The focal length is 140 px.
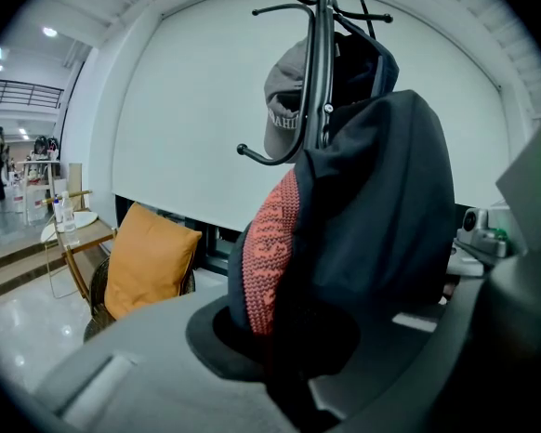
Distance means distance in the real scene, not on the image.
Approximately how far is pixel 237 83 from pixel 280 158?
605 mm

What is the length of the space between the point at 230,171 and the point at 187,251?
1.181 ft

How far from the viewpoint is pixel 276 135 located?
0.844ft

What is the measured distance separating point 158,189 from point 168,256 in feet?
1.559

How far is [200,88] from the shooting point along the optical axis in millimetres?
497

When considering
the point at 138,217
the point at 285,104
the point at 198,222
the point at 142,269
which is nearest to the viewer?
the point at 285,104

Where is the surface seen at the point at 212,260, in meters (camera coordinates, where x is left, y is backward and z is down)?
(0.377, -0.858, 0.291)

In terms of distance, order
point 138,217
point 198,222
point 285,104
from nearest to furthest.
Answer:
point 285,104
point 138,217
point 198,222

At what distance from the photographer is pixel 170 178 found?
61.6cm

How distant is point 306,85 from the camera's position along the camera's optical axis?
154 mm

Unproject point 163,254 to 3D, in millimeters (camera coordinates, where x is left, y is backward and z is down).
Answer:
(350, -387, 127)

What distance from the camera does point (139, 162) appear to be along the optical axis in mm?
628

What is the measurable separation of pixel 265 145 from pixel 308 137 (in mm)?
179

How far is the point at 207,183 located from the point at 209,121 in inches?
11.46

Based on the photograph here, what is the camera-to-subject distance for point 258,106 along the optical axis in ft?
1.607

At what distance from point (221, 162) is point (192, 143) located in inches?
7.37

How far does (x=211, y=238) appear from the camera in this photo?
3.050ft

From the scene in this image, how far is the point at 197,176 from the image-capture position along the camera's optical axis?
593 mm

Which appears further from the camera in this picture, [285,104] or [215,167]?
[215,167]

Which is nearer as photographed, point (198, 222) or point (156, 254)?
point (156, 254)

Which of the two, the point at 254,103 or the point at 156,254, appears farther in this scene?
the point at 254,103

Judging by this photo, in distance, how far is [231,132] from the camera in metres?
0.530

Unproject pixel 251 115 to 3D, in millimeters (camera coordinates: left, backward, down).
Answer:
(79, -503, -422)
